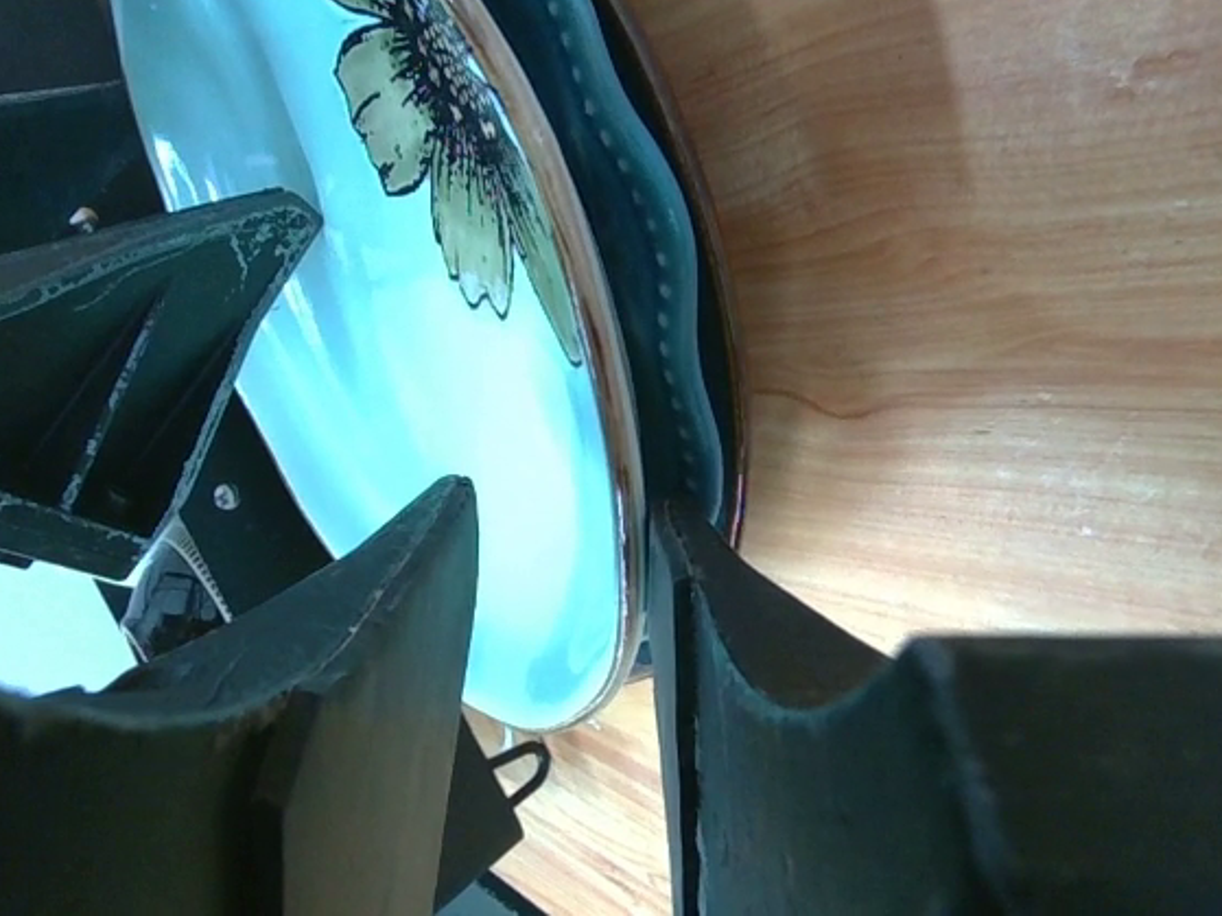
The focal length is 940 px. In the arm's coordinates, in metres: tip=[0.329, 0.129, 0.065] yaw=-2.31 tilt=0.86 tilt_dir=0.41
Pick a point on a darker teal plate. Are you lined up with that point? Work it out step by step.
Darker teal plate: at (643, 241)
Where the gripper would land if it went straight down: (760, 381)
Error right in the image ≈ 0.001 m
Error up in the image ≈ 0.039 m
Image right, in the arm's axes = (cos(yaw), sin(yaw)) = (cos(-2.31), sin(-2.31)) = (-0.674, -0.739)
Image up, in the arm's axes = (-sin(yaw), cos(yaw)) = (0.739, -0.674)
Move = error right · image right + error up · image up = 0.001 · (-0.674, -0.739) + 0.039 · (0.739, -0.674) = (0.028, -0.027) m
New position = tip + move = (0.329, 0.129) + (0.028, -0.027) = (0.357, 0.102) m
Distance to move = √(0.028² + (-0.027)²) = 0.039 m
Lined up (within 0.02 m)? 0.039 ≥ 0.02, so no
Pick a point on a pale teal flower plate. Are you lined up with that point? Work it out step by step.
Pale teal flower plate: at (403, 304)
Where the gripper would land if it went straight down: (760, 381)
Error right in the image ≈ -0.085 m
Error up in the image ≈ -0.006 m, after correcting for the viewing angle (in raw pixels, the point is above the landing spot)
Image right, in the arm's axes = (cos(yaw), sin(yaw)) = (cos(-2.31), sin(-2.31)) = (-0.674, -0.739)
Image up, in the arm's axes = (-sin(yaw), cos(yaw)) = (0.739, -0.674)
Move = error right · image right + error up · image up = -0.085 · (-0.674, -0.739) + (-0.006) · (0.739, -0.674) = (0.053, 0.067) m
New position = tip + move = (0.329, 0.129) + (0.053, 0.067) = (0.382, 0.196) m
Distance to move = √(0.053² + 0.067²) = 0.085 m
Lined up (within 0.02 m)? 0.085 ≥ 0.02, so no
